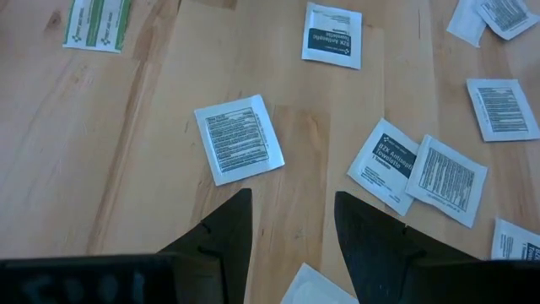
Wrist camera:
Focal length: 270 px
Prompt: The square white packet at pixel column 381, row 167 is fixed in place; which horizontal direction should the green strip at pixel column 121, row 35 be shifted to reach it?
Response: Right.

Prompt: In the camera frame, which vertical direction should the end effector take to move away from the green strip: up or down?
Response: Down.

Prompt: Should the green strip go down or up in the frame in order to reach the square white packet?
Response: Down.

